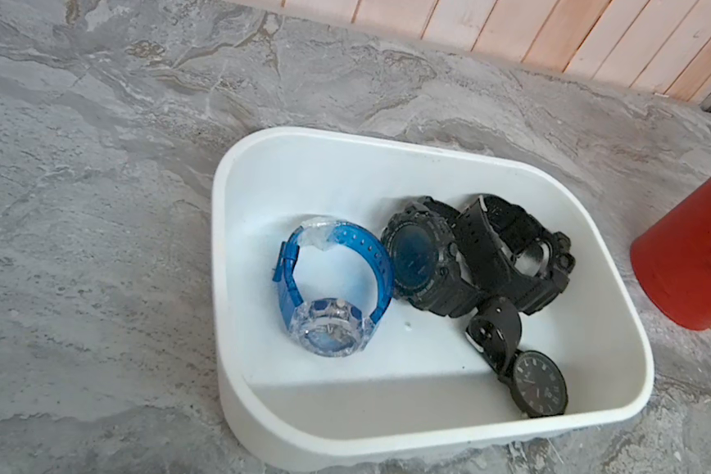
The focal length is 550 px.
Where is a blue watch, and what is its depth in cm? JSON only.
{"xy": [326, 323], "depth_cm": 27.1}
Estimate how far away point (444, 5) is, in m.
0.526
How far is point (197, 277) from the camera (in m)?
0.294
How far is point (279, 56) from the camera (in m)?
0.423
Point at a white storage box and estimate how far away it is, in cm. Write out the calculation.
Position in the image: (414, 395)
Opposite edges: (406, 143), (445, 451)
Size in pixels = sqrt((445 - 406)^2 + (451 - 143)^2) = 310 px
Real size ≈ 16.4 cm
Distance from the camera = focal length * real size / size in pixels = 550 * 16.4 / 310 = 29.1 cm
